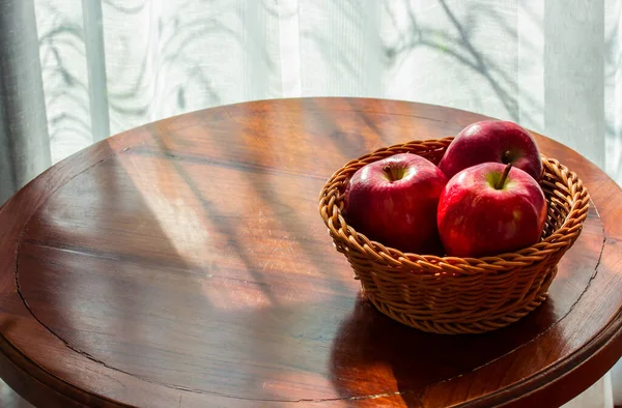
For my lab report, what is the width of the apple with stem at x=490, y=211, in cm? 7.8 cm
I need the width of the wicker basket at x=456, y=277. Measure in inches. 6.6 in
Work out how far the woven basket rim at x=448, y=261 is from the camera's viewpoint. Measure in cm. 89.0 cm
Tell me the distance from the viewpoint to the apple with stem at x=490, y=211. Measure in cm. 90.9 cm
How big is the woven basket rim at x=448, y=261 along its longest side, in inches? 7.4 in
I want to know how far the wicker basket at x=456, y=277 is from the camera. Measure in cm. 89.4 cm
